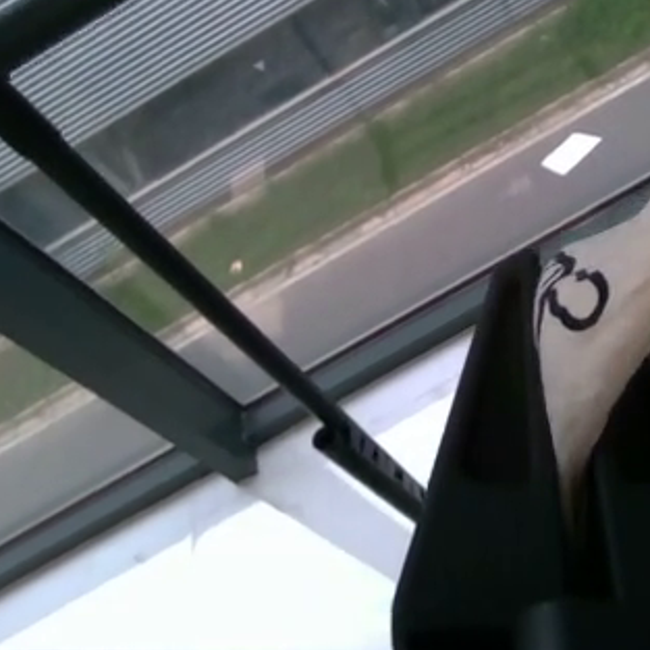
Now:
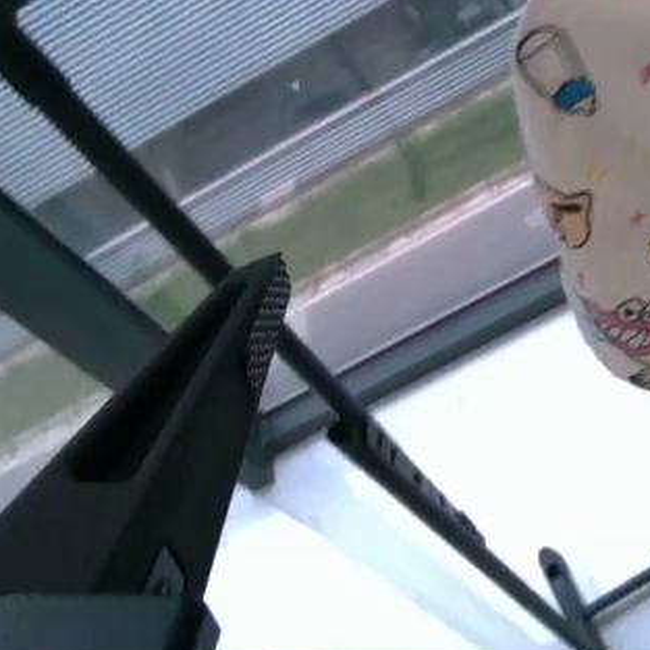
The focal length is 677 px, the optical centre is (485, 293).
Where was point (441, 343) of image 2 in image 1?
[415, 320]
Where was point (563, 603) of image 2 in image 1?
hidden
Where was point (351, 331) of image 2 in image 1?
[326, 311]
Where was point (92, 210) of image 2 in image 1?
[52, 203]
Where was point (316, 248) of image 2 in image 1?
[288, 230]
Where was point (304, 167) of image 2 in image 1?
[272, 149]
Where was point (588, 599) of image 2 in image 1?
hidden
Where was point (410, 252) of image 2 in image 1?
[382, 231]
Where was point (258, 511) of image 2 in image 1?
[241, 502]
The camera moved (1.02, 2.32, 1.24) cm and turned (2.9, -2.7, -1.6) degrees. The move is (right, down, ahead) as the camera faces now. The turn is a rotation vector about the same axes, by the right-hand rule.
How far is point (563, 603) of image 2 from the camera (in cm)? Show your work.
In image 1: hidden, so can't triangulate
Depth by eye ≈ 110.2 cm
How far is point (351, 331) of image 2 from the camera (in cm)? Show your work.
In image 1: (326, 311)
Lens distortion: small
Corrected for the turn = (326, 311) rotated by (-2.9, 2.7, 1.6) degrees = (358, 341)
Shift in y = 341 - 331 = 10 px
Pixels from centre = 341 - 293 = 48 px
Depth = (focal length · move down - pixels from centre · move ahead) / shift = (677 · 2.32 - 48 · 1.24) / 10 = (1570.64 - 59.52) / 10 = 1511.12 / 10 = 151.1 cm
